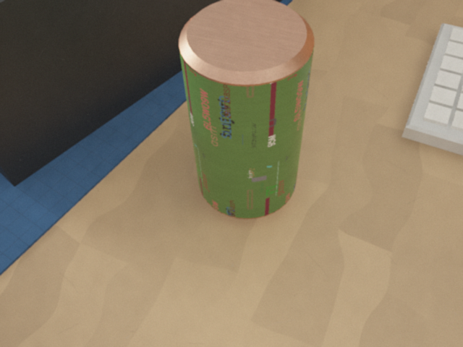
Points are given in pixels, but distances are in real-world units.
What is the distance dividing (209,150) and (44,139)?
0.431ft

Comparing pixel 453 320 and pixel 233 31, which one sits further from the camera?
pixel 453 320

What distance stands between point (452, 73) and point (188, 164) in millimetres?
212

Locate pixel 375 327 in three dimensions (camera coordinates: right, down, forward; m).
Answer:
(0.079, 0.085, 0.267)

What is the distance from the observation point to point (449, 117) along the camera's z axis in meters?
0.34

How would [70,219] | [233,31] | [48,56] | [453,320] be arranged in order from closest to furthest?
[233,31] → [453,320] → [48,56] → [70,219]

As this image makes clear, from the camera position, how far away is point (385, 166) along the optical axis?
0.33 meters

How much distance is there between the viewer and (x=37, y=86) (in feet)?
0.98

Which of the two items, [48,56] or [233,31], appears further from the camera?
[48,56]

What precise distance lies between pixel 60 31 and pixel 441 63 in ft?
0.91

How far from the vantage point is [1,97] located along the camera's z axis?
28.5cm

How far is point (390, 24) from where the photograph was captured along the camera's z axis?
43.0 centimetres

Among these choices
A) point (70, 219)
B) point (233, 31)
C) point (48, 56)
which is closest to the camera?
point (233, 31)

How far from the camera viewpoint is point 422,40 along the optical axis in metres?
0.42

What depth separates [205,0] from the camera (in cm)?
37.3

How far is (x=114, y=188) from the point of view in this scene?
12.98 inches

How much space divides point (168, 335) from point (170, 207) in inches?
3.36

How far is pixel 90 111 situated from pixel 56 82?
0.04 meters

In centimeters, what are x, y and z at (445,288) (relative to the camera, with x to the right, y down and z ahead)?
(12.4, 6.7, 27.9)

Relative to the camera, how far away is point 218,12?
243 millimetres

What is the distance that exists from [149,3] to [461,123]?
0.23 metres

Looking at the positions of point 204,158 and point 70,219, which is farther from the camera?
point 70,219

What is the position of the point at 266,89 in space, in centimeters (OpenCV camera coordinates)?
(1.6, -3.8, 22.0)
